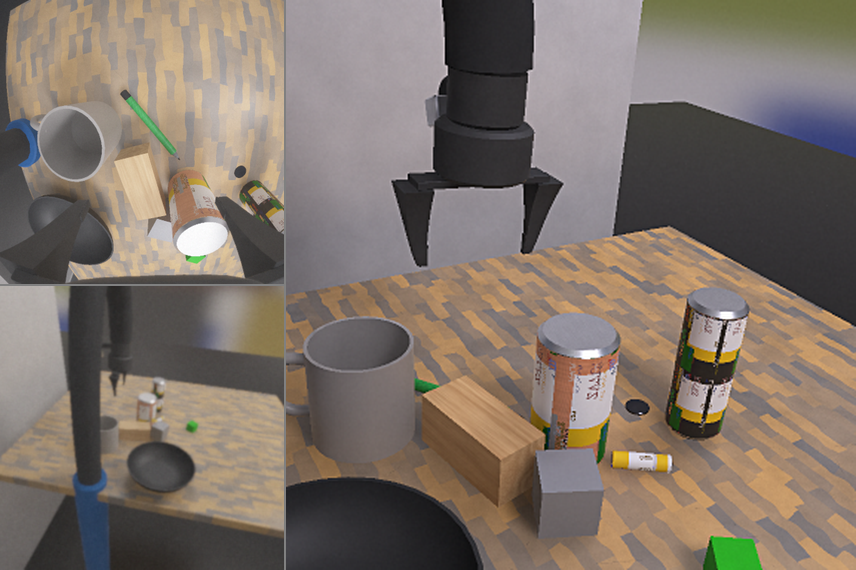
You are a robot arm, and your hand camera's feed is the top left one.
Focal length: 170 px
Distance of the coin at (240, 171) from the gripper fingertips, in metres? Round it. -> Roughly 0.22 m.
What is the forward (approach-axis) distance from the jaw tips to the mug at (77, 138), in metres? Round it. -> Roughly 0.16 m.
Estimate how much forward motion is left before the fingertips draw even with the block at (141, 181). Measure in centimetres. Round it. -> Roughly 11 cm.
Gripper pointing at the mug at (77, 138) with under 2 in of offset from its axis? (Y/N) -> N.
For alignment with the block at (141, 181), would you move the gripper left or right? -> Left.
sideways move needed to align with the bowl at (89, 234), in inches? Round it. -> Left by 5 in.
